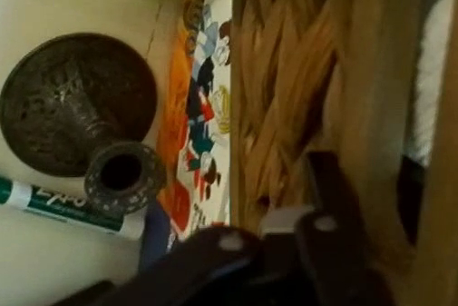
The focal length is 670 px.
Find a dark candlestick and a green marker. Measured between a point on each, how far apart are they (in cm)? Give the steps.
Dark candlestick: at (81, 105), depth ≈ 37.1 cm
Green marker: at (53, 202), depth ≈ 40.0 cm
Offset in the image plane ≈ 6.3 cm
Depth offset = 40.0 - 37.1 = 2.9 cm
Straight-line distance = sqrt(offset in the image plane^2 + depth offset^2) = sqrt(6.3^2 + 2.9^2) = 6.9 cm
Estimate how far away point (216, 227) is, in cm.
12.5
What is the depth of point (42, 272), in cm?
43.4
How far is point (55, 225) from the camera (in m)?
0.424
